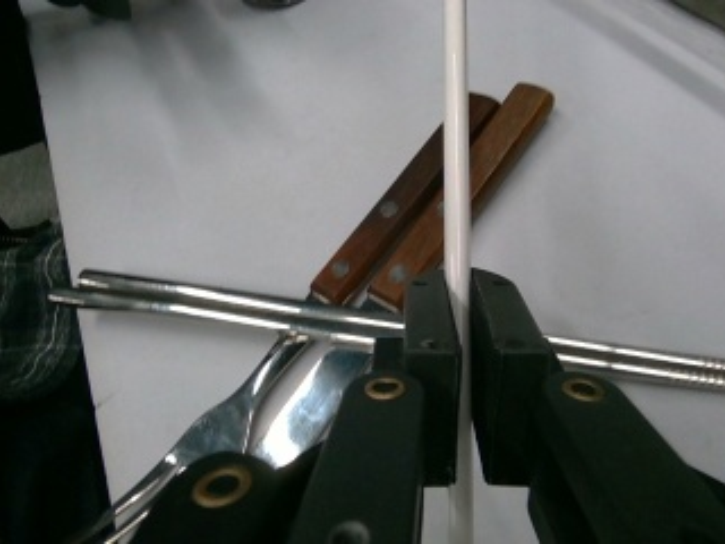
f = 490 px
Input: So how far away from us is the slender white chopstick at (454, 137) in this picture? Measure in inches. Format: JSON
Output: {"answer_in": 3.7}
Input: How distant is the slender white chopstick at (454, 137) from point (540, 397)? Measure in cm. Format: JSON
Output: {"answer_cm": 5.2}
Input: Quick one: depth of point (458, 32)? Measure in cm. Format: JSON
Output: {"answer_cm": 10.5}
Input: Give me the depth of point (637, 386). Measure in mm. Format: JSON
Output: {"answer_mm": 127}
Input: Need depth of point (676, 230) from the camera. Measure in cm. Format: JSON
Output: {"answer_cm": 14.4}
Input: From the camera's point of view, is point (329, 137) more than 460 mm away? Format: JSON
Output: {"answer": false}
